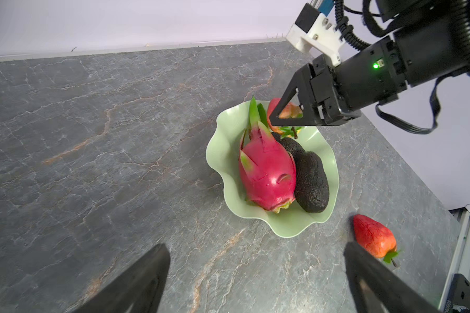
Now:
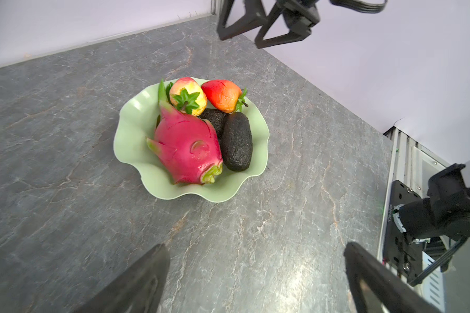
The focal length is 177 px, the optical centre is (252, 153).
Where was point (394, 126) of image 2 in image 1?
[465, 208]
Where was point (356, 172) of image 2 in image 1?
[414, 247]
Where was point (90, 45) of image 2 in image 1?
[194, 47]
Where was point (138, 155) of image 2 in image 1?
[222, 163]
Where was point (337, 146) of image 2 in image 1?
[398, 210]
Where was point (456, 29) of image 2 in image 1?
out of view
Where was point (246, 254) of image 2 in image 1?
[288, 295]
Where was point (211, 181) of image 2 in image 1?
[277, 211]
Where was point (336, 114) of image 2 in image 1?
[401, 175]
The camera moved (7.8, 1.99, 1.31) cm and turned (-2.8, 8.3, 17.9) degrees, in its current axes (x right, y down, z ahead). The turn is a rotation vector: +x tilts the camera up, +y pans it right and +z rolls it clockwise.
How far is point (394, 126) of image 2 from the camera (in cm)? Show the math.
Match in image 1: (465, 208)
Lens distortion: small
Without the rotation = (465, 208) rotated by (2.8, -8.3, -17.9) degrees = (415, 137)
Parallax in x = 415 - 394 = 21 px
Pixels from centre = 415 - 252 = 163 px
Depth = (focal length * move right - pixels from centre * move ahead) / parallax = (177 * 7.8 - 163 * 1.31) / 21 = (1380.6 - 213.53) / 21 = 1167.07 / 21 = 55.6 cm
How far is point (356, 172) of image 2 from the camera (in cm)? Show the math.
Match in image 1: (414, 247)
Lens distortion: small, but non-square pixels can throw off triangulation
Depth by eye ~ 41.3 cm
